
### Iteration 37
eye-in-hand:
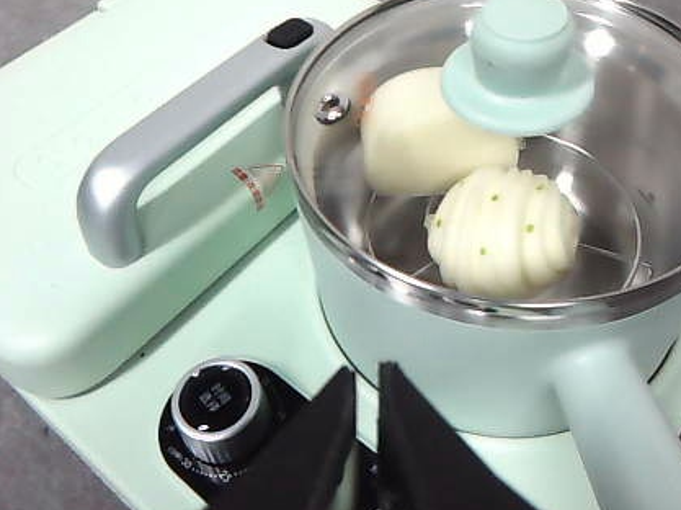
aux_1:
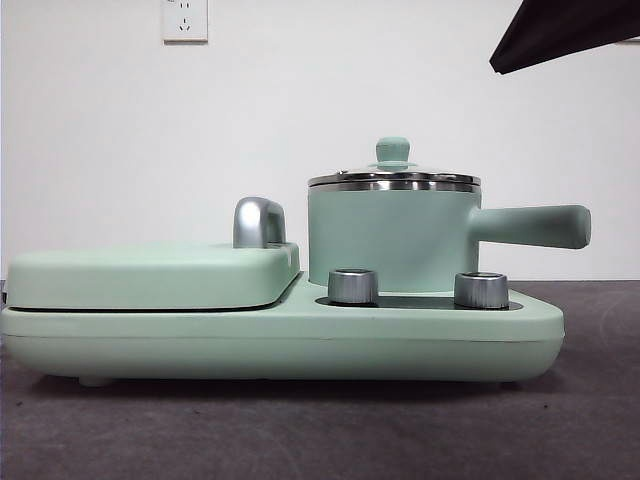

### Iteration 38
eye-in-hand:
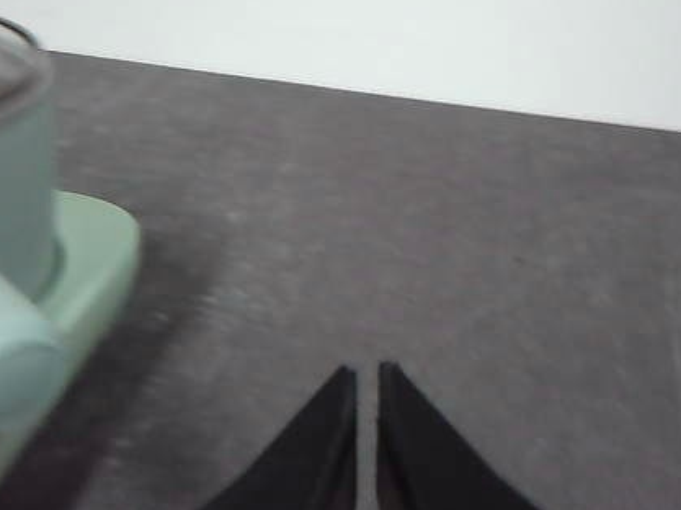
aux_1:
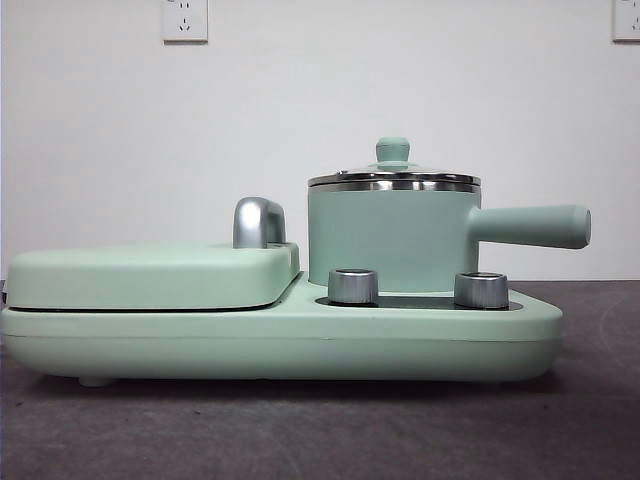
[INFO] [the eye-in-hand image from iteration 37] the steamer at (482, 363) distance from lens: 23.1 cm
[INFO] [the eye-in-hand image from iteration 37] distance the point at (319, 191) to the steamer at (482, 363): 8.3 cm
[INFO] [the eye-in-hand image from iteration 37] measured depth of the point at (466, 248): 25.6 cm
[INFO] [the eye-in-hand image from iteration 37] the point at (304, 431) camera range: 9.9 cm
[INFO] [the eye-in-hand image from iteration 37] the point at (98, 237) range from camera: 28.4 cm
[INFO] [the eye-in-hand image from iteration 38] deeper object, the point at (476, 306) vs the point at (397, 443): The point at (476, 306)
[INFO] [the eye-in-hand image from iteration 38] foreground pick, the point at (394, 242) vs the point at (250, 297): The point at (250, 297)
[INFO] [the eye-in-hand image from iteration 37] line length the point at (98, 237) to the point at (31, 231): 4.3 cm
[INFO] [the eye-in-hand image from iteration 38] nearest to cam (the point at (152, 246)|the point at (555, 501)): The point at (555, 501)
